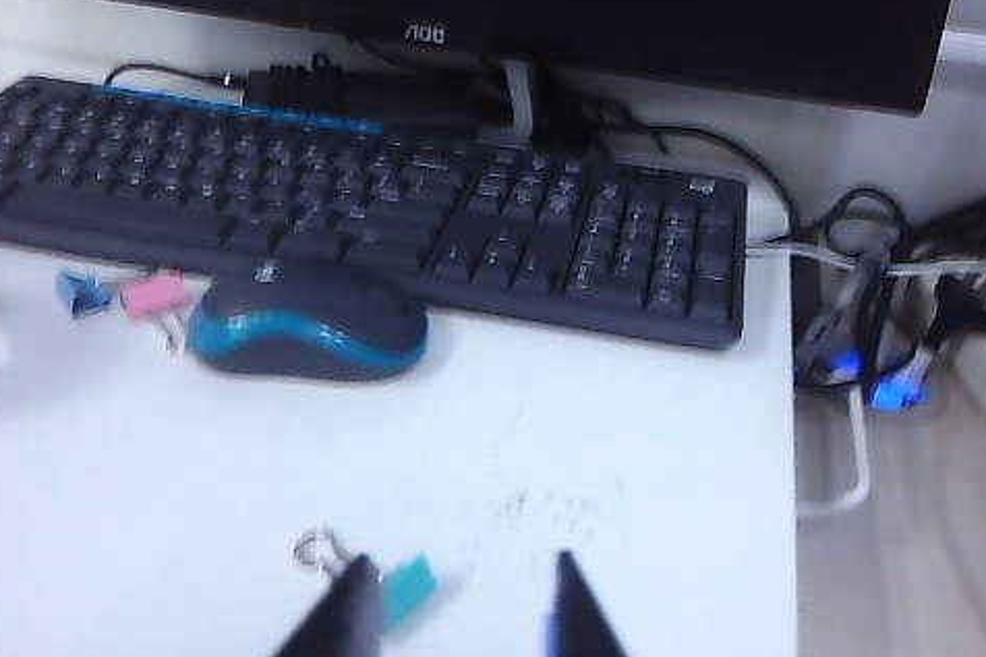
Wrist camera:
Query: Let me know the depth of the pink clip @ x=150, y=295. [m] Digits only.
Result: 0.424
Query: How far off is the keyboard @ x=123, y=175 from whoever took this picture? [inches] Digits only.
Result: 19.2
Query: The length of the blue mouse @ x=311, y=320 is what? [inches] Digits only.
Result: 3.7
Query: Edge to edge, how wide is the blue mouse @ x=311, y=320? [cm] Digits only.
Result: 4.8
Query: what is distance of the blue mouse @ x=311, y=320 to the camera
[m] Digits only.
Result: 0.378
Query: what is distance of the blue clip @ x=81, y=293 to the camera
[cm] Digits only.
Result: 41.9
